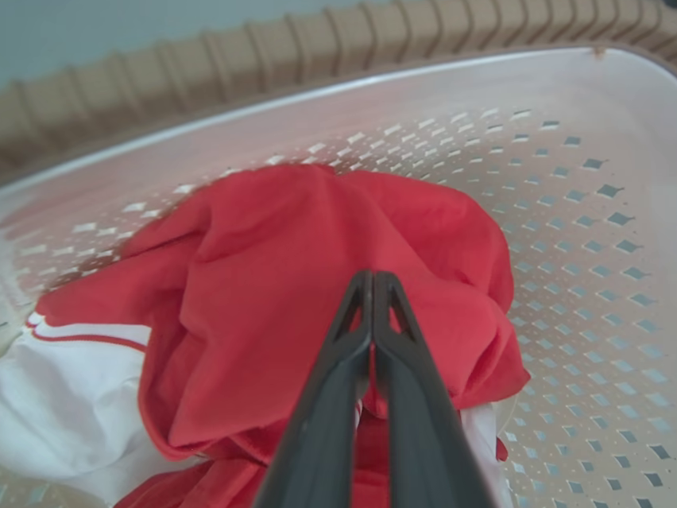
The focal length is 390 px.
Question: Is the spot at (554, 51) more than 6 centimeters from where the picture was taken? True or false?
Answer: true

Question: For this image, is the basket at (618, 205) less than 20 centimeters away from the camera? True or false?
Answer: true

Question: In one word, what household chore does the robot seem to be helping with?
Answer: Laundry

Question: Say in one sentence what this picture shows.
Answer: A dark gripper is positioned over red and white fabric lying in a pale plastic basket with holes in its sides.

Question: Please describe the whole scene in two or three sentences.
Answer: The view looks down into a whitish plastic basket with diamond-shaped holes and a beige ribbed rim. Crumpled red and white fabric lies inside it. A dark gripper reaches in from the bottom of the view, with its tips over the red fabric.

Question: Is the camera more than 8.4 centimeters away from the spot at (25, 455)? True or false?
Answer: true

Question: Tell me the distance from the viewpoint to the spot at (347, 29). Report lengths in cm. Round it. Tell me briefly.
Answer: It's 7 centimeters away.

